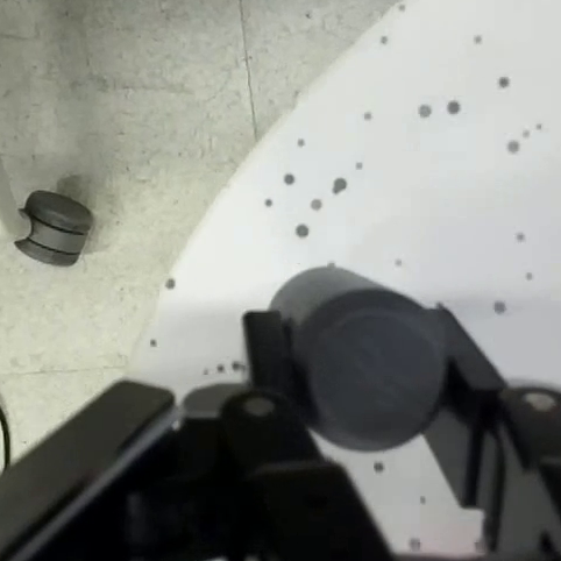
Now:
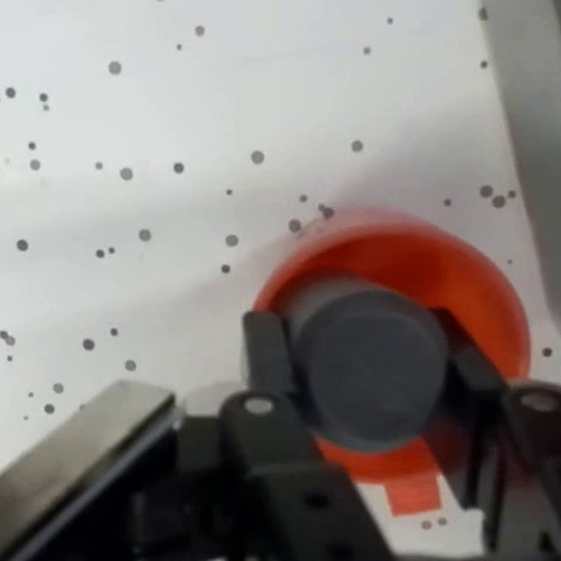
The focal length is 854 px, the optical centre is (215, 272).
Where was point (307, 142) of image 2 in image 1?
hidden
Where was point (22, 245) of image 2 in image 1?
hidden
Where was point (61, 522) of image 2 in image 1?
on the gripper
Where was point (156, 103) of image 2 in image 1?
hidden
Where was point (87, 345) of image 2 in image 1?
out of view
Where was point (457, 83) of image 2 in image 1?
out of view
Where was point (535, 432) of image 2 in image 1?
on the gripper
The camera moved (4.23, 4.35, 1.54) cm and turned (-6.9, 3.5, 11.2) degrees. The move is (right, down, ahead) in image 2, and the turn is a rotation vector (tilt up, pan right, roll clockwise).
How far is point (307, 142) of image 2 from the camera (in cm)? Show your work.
Match in image 1: hidden, so can't triangulate
Depth by eye ≈ 19.6 cm
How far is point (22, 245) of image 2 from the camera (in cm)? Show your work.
Match in image 1: hidden, so can't triangulate
Depth by eye ≈ 21.3 cm
